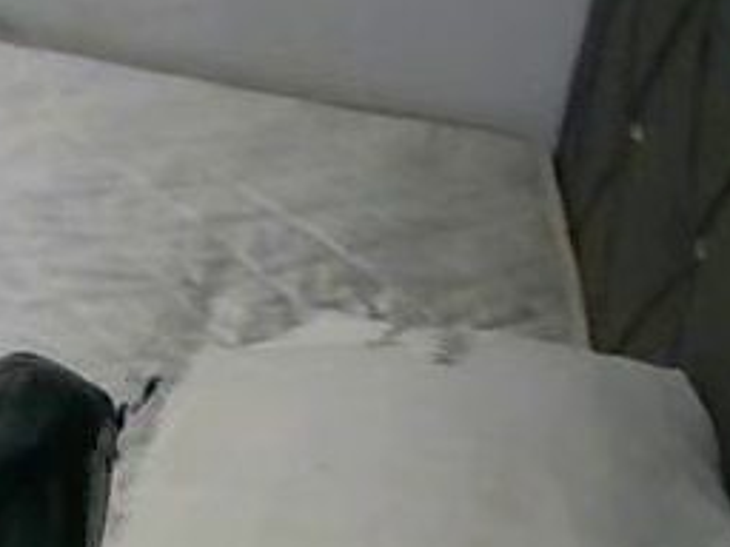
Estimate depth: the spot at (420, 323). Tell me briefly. 97.7 centimeters.
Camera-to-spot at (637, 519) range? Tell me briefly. Its depth is about 49.6 centimeters.
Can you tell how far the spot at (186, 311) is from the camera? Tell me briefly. About 92.6 centimeters.
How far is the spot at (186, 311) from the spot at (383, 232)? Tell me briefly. Around 25.8 centimeters, point to point.
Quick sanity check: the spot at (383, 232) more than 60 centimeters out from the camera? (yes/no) yes
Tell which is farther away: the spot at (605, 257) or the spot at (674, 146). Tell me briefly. The farther one is the spot at (605, 257).
